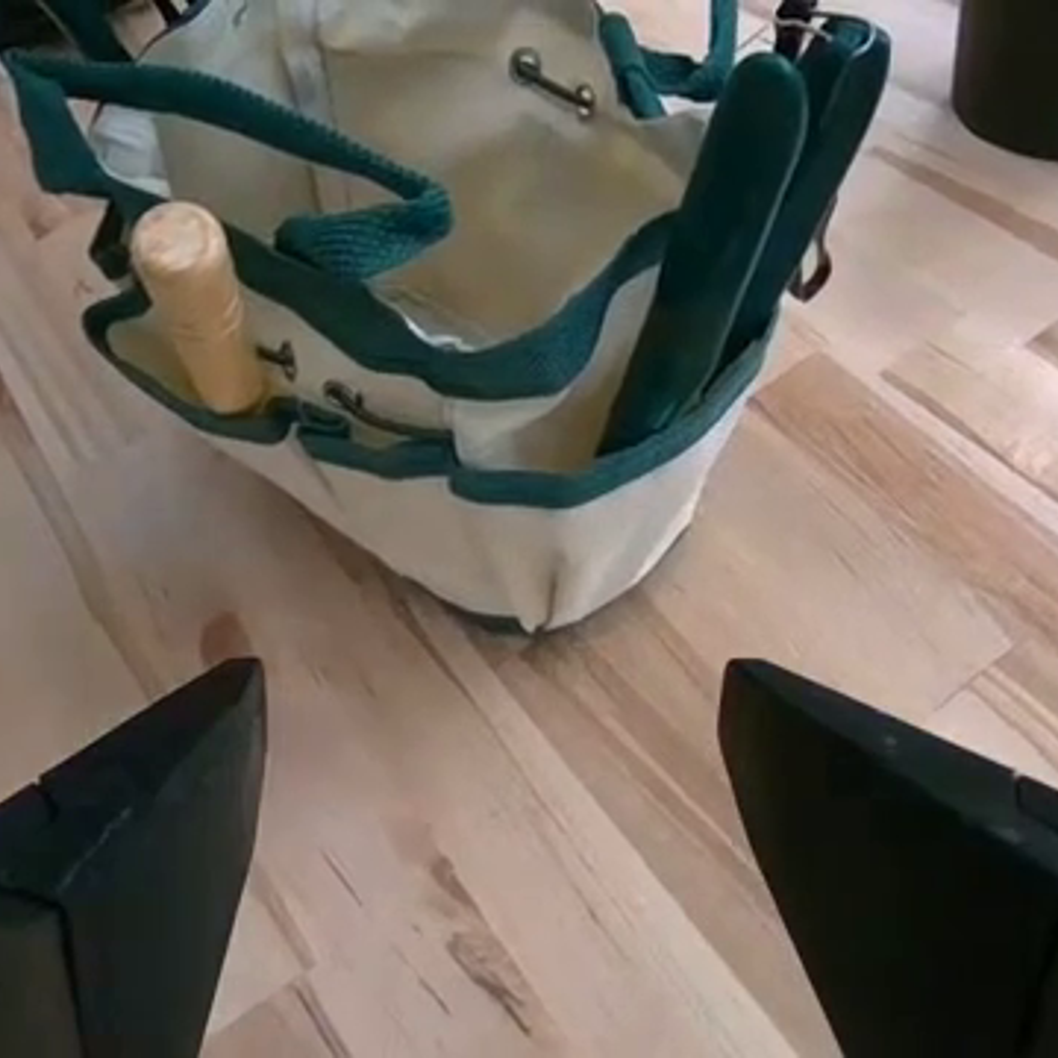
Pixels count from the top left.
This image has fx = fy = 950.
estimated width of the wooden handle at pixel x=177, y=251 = 0.7 inches.
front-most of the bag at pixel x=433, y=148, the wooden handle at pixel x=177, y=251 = The wooden handle.
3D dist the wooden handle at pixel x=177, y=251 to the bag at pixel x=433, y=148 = 5.0 inches.
